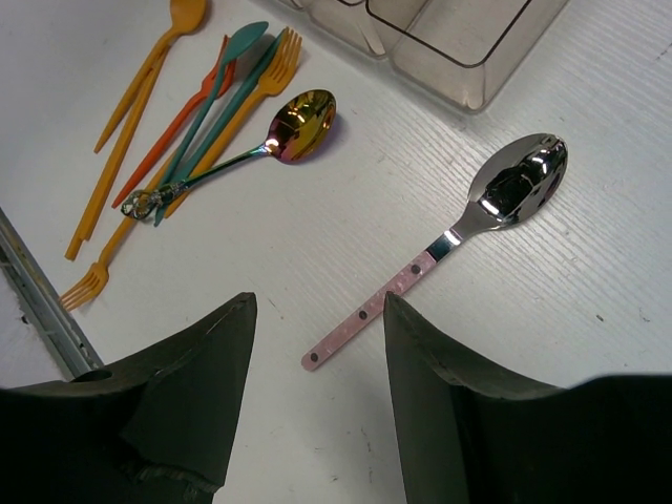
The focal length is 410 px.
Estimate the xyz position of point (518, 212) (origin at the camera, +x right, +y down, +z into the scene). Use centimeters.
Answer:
(10.6, -2.7, 23.8)

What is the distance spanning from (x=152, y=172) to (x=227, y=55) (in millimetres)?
120

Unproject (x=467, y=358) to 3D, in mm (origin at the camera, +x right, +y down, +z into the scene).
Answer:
(28, 22, 89)

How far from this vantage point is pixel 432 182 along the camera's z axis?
269 millimetres

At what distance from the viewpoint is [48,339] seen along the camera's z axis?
1.250 ft

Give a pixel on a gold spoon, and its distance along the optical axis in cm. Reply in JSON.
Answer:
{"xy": [300, 113], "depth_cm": 27.6}

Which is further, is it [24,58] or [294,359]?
[24,58]

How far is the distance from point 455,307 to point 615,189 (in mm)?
113

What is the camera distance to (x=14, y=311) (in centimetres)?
39.5

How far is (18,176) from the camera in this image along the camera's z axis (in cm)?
41.3

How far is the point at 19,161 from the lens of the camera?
1.359ft

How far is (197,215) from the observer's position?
1.089ft

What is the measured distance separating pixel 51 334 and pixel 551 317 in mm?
421

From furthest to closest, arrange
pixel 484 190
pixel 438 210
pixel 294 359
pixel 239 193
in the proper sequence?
1. pixel 239 193
2. pixel 294 359
3. pixel 438 210
4. pixel 484 190

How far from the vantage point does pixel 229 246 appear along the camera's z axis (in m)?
0.320

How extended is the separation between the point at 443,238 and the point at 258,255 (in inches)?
5.35

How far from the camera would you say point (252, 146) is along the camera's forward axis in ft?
1.044

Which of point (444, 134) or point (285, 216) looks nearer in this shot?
point (444, 134)

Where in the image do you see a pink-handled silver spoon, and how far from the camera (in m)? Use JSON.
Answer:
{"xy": [477, 216], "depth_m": 0.251}
